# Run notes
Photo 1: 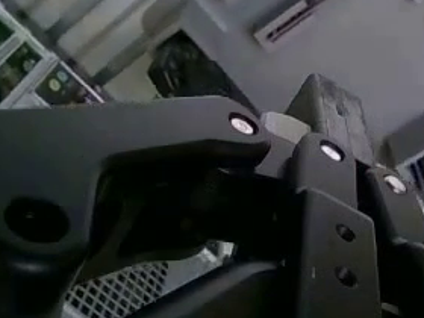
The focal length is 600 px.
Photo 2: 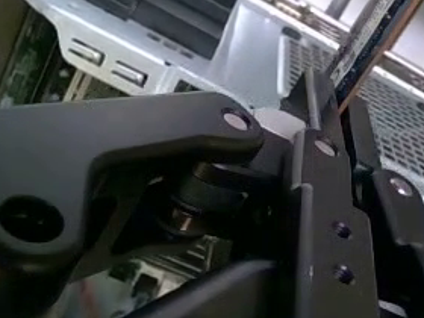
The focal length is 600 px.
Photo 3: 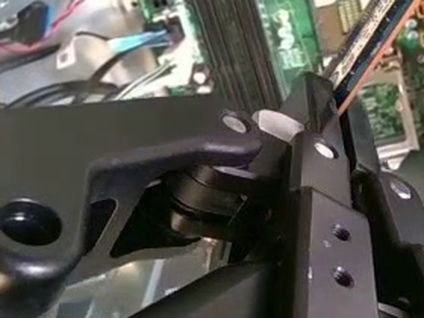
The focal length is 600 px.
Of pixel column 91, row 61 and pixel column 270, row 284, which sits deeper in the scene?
pixel column 91, row 61
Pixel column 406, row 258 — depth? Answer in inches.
3.9 in
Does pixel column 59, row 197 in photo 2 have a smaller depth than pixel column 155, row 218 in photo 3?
yes
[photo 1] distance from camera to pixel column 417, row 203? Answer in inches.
4.7 in
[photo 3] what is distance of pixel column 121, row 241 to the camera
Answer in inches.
4.1 in
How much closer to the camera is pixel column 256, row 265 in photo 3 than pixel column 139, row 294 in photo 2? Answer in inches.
14.5 in
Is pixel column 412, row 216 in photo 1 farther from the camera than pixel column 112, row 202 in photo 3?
yes
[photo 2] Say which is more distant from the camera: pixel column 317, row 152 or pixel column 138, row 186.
pixel column 317, row 152
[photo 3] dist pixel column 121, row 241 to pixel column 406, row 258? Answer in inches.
1.9 in
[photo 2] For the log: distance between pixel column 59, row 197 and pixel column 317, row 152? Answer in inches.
2.3 in
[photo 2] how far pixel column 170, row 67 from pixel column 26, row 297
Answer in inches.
5.5 in
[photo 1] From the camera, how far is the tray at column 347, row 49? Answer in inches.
14.1 in
